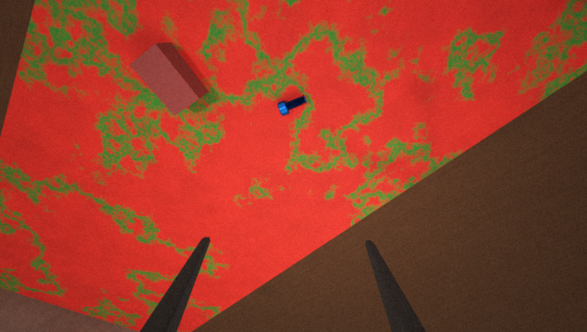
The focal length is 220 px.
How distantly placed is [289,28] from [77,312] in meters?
1.153

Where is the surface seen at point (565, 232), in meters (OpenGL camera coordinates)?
(2.064, -0.501, -1.639)

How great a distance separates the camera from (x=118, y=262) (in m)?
0.627

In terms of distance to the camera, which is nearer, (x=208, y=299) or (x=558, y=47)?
(x=558, y=47)

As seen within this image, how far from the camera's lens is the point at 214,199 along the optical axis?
505 mm

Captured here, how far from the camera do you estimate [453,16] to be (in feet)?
1.057

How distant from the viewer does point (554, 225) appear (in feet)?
5.262

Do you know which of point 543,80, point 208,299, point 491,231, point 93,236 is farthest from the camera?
point 491,231

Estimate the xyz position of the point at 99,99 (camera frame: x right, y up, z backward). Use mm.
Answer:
(-345, 119, -385)

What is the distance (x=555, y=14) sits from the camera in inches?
12.65

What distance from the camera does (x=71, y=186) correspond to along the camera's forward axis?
48.5cm

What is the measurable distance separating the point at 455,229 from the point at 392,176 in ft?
5.238

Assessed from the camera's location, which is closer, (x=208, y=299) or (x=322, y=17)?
(x=322, y=17)

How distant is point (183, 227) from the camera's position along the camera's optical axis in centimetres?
55.4

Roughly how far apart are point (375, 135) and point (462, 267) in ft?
7.055

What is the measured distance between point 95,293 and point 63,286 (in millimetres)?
94

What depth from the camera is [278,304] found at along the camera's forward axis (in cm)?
218.2
